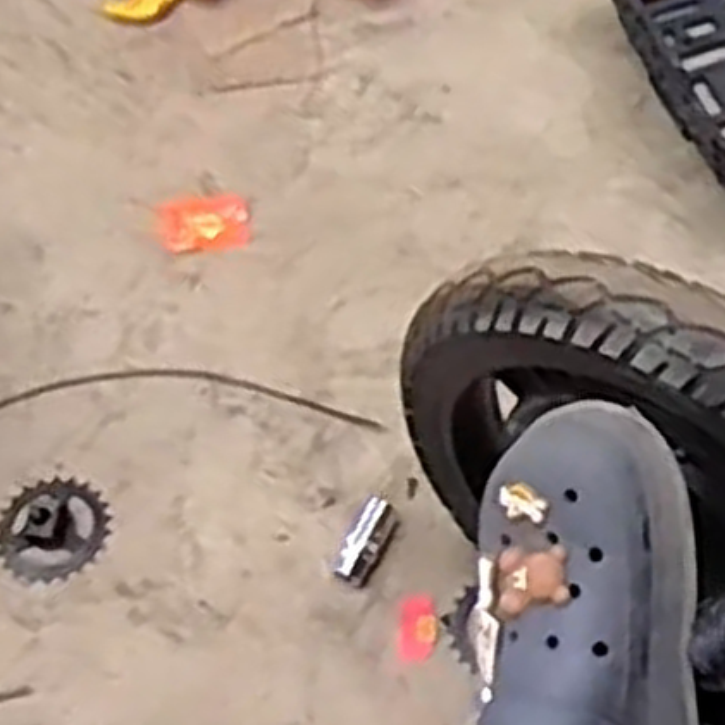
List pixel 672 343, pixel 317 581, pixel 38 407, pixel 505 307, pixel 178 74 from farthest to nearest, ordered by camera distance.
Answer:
pixel 178 74 → pixel 38 407 → pixel 317 581 → pixel 505 307 → pixel 672 343

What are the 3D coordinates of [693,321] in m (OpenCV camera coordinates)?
(0.159, -0.021, 0.607)

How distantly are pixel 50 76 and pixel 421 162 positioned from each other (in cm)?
36.8

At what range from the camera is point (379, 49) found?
1259 millimetres

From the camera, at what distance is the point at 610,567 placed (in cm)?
59.8

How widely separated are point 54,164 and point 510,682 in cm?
78.5

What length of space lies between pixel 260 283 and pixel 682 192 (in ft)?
1.252

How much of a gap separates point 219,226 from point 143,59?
0.701 ft

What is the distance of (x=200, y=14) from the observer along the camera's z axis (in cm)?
130.8

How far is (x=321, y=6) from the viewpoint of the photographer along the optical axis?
1291 mm

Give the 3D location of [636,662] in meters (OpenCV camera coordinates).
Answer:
(0.133, 0.146, 0.604)

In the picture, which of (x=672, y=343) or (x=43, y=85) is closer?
(x=672, y=343)

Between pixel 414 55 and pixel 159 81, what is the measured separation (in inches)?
9.44

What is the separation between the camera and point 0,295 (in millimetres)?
1154

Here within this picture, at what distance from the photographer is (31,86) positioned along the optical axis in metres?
1.302

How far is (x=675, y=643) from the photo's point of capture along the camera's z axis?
0.611 m

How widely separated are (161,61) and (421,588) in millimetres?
604

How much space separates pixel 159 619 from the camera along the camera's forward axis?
0.993 meters

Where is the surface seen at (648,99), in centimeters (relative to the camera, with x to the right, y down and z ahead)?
(26.7, -24.5, 119.5)

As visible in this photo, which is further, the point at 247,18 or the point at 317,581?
the point at 247,18

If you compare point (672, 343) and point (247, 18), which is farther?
point (247, 18)

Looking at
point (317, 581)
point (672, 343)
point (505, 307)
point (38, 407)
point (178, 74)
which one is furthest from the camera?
point (178, 74)

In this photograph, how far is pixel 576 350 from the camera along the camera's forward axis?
0.644 m
